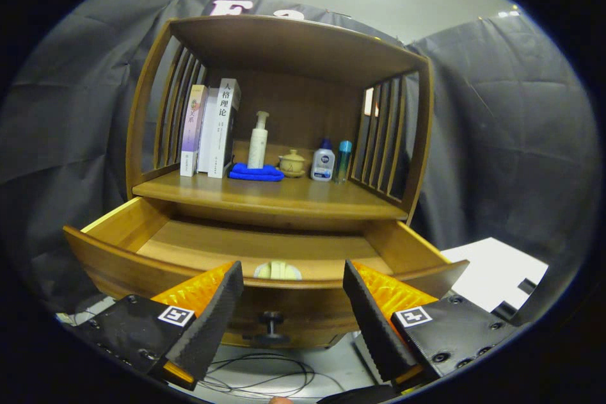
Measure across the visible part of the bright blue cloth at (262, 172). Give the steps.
Physical span ≈ 12.5 cm
Edge pixels: (231, 170), (283, 174)
Span in pixels = √((283 - 231)² + (174 - 170)²) = 52 px
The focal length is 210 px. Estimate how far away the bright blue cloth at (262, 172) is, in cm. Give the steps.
Distance from the camera = focal length × physical span / span in pixels = 210 × 12.5 / 52 = 50.5 cm
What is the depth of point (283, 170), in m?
0.58
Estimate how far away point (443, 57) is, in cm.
82.5
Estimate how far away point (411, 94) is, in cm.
102.3
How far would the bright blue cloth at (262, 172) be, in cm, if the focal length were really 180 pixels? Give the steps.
Distance from the camera = focal length × physical span / span in pixels = 180 × 12.5 / 52 = 43.3 cm
